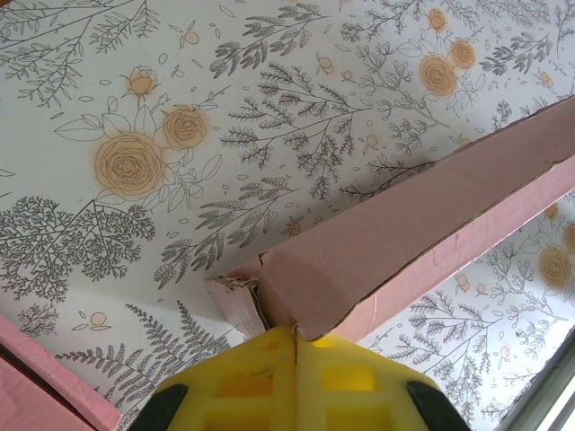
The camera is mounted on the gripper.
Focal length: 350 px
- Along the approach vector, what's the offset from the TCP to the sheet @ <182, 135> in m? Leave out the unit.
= 0.16
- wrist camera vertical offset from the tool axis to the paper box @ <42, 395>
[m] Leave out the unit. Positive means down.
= 0.07
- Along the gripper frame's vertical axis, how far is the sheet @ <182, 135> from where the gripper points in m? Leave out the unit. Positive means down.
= -0.02
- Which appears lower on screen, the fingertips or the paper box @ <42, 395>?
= the paper box @ <42, 395>
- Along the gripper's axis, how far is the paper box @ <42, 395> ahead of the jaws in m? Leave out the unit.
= 0.04
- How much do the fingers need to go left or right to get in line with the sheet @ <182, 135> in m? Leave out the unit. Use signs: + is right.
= -0.07
